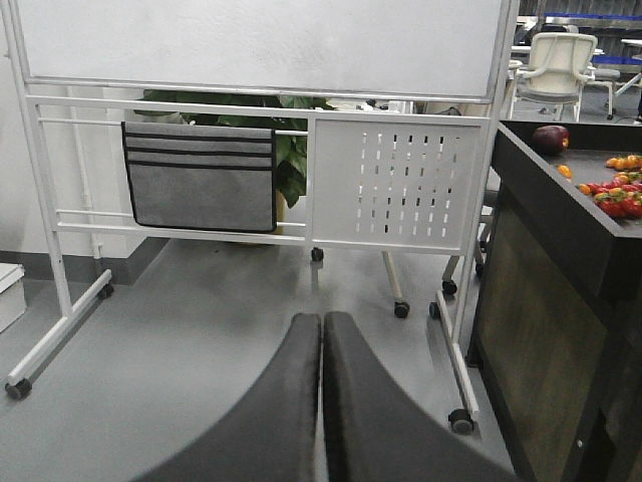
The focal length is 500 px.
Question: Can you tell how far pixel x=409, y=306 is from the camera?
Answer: approximately 1.83 m

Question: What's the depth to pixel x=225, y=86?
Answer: approximately 1.27 m

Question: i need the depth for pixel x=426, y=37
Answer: approximately 1.19 m

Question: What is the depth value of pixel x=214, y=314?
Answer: approximately 1.78 m

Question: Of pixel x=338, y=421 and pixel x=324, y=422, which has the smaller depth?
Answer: pixel x=338, y=421

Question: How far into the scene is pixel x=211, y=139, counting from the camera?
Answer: approximately 1.32 m

